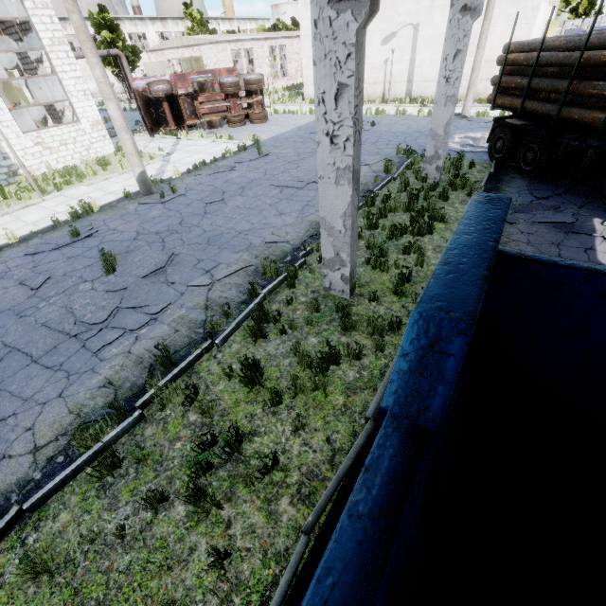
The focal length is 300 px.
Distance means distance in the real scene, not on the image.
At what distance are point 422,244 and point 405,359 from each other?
7.18 meters

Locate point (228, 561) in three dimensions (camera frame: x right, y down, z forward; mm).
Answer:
(-765, 2654, 3117)

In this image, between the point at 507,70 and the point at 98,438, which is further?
the point at 507,70

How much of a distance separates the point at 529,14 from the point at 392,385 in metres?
27.3

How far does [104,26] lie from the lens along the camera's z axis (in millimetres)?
34562

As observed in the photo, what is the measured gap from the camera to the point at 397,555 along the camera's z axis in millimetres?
1021

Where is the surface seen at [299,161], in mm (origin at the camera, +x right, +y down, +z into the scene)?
(-150, -6424, 13750)

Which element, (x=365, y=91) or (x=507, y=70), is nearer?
(x=507, y=70)

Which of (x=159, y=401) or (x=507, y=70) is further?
(x=507, y=70)

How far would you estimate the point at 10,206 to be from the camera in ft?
39.8

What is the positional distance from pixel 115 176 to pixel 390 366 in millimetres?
15547

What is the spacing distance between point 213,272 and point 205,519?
16.9 feet

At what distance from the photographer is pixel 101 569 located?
3.15 m

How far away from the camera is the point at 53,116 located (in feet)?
63.0

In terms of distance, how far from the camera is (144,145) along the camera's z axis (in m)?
19.1

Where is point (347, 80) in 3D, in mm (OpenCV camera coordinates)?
(573, -2831, 3863)

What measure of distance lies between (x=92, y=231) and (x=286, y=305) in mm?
7481

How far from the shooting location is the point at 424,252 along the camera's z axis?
693cm

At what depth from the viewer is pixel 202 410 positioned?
4.32 m

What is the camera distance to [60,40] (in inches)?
582

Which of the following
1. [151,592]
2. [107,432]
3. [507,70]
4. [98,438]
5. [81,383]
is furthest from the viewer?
[507,70]

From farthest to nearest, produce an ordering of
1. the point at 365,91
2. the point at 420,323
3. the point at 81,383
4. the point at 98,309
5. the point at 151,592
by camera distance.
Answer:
the point at 365,91 > the point at 98,309 > the point at 81,383 > the point at 151,592 > the point at 420,323

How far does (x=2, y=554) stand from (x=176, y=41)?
43249mm
